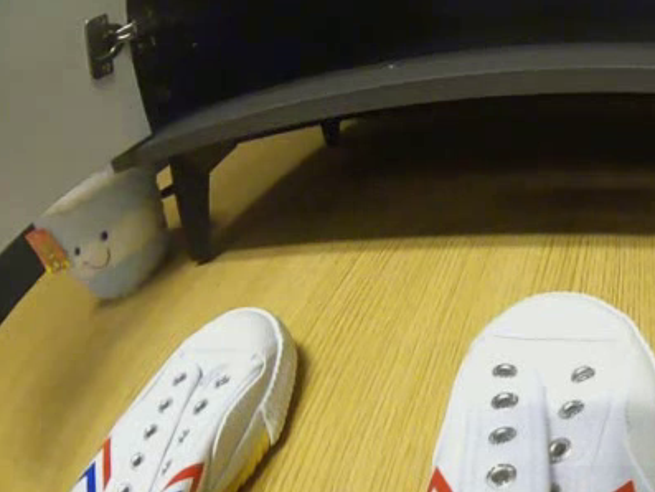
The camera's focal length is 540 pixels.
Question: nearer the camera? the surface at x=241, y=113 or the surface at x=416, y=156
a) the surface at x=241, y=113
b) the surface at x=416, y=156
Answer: a

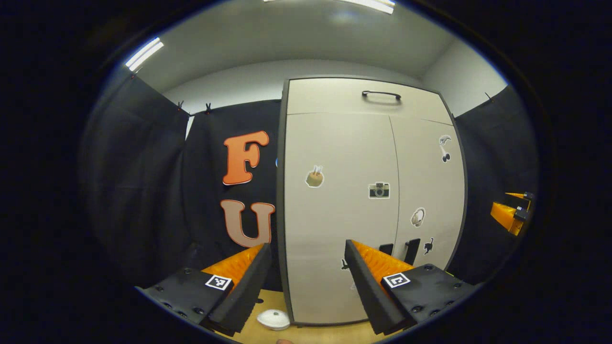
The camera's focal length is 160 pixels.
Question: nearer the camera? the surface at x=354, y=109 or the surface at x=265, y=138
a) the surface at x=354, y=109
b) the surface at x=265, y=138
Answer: a

